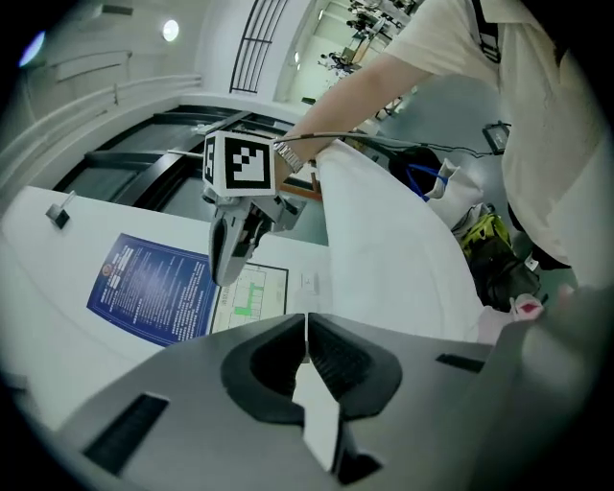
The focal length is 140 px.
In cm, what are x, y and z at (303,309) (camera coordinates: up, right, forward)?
(-21.9, -0.7, 44.9)

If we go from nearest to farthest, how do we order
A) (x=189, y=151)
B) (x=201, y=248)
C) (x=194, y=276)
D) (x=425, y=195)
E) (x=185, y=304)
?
(x=185, y=304)
(x=194, y=276)
(x=201, y=248)
(x=425, y=195)
(x=189, y=151)

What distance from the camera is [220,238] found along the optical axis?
20.1 cm

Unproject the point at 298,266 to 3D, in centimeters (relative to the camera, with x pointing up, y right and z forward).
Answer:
(-8.9, -2.6, 53.8)

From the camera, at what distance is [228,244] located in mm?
165

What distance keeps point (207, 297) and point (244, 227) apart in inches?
13.01

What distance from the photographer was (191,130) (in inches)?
52.00

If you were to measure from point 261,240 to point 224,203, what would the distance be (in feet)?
1.320

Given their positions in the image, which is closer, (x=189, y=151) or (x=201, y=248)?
(x=201, y=248)

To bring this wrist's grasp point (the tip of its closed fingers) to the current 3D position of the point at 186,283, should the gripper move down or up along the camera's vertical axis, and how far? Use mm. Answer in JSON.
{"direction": "down", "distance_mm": 70}

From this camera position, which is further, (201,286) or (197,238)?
(197,238)

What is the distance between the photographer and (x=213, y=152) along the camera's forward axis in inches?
4.51

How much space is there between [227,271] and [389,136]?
3.247 meters

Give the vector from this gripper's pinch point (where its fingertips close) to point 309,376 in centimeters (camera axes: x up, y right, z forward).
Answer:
(-33.3, 0.2, 21.9)

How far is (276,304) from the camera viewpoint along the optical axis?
0.429 meters

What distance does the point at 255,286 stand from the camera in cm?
43.6

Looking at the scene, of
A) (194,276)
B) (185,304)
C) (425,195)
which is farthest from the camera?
(425,195)

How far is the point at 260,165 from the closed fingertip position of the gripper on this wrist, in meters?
0.149

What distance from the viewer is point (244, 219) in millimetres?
155

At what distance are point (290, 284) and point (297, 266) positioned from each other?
79mm

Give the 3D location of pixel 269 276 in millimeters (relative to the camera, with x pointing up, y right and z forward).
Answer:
(-115, -123, 471)

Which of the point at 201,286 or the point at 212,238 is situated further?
the point at 201,286

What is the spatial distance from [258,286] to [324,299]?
233 millimetres

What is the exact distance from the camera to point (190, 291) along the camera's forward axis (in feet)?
1.143

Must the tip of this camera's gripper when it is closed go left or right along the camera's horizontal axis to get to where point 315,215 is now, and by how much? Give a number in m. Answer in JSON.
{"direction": "right", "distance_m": 0.077}

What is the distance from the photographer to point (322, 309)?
1.536ft

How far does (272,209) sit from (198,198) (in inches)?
50.60
